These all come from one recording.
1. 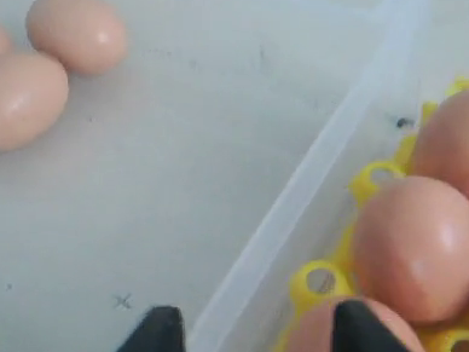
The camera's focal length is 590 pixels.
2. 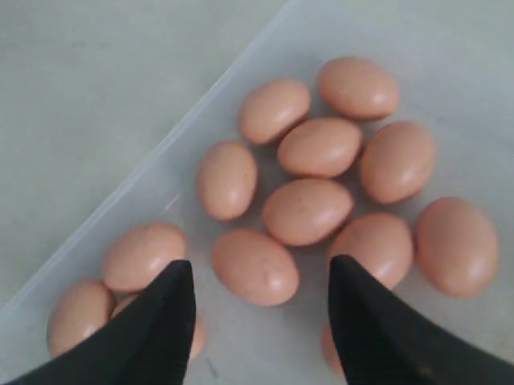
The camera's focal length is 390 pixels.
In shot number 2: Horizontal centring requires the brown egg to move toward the left.
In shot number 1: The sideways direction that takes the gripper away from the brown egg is left.
